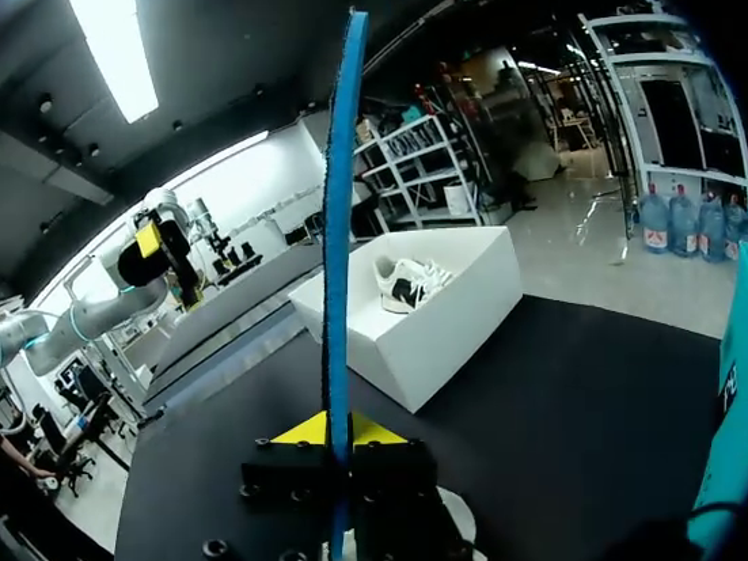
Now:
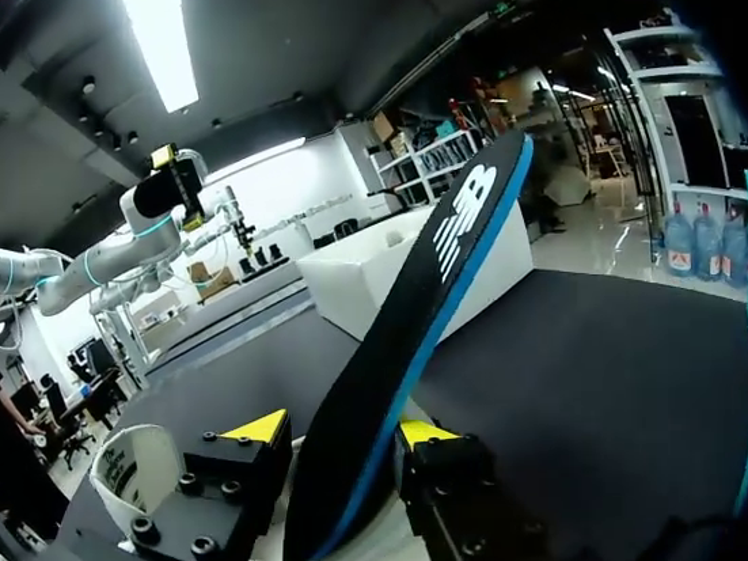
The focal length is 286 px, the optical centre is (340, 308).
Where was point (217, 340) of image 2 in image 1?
[210, 363]
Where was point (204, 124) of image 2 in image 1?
[165, 127]
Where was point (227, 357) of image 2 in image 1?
[230, 391]
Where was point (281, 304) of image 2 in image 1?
[268, 320]
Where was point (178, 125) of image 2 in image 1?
[139, 131]
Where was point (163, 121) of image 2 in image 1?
[124, 130]
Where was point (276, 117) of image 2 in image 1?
[237, 113]
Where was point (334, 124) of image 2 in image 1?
[297, 114]
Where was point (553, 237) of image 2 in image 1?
[525, 214]
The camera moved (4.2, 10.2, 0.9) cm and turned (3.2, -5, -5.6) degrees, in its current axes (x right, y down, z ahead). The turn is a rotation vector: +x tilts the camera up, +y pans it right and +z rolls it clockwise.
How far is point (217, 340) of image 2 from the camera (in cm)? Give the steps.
Match in image 1: (210, 363)
Lens distortion: too large to triangulate
Estimated depth ≈ 104.5 cm
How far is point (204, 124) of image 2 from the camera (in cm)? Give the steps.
Match in image 1: (165, 127)
Lens distortion: too large to triangulate
Estimated depth ≈ 349.0 cm
